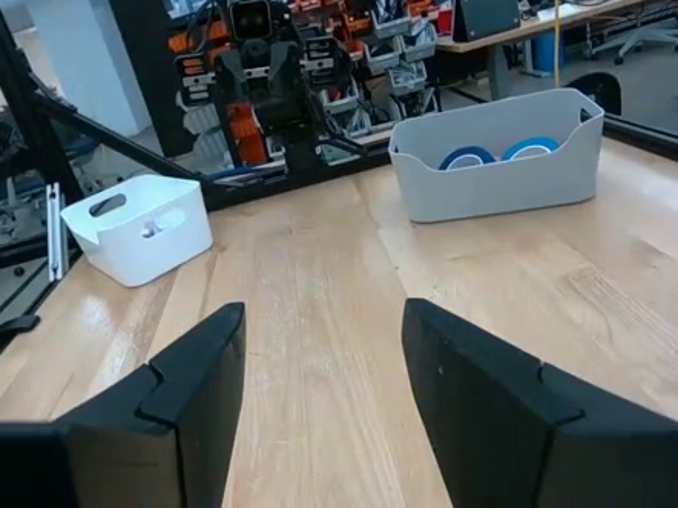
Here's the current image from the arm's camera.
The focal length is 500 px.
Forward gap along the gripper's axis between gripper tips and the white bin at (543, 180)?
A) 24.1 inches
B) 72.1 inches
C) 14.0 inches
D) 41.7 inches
C) 14.0 inches

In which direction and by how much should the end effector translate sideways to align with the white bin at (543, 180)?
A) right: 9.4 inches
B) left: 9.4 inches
A) right: 9.4 inches

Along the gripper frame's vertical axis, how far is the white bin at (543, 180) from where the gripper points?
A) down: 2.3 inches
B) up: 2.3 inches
A) down: 2.3 inches

